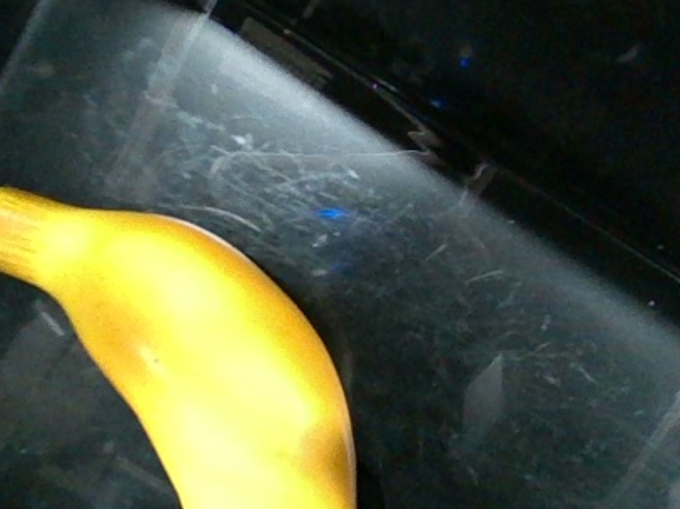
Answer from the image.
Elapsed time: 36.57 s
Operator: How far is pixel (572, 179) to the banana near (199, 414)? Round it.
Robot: The distance is about 9 cm.
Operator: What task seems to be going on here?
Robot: Possibly picking up a banana
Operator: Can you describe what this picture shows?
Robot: A yellow banana lies on a dark, shiny, scratched surface with a black edge running diagonally behind it.
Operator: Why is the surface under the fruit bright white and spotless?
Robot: It isn't; the surface is dark and covered in scratches and marks.
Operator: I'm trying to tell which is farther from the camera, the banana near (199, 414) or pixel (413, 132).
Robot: Pixel (413, 132) is more distant.
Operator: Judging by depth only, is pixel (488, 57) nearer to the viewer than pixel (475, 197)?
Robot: yes
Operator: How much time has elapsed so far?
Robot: 36.57 s
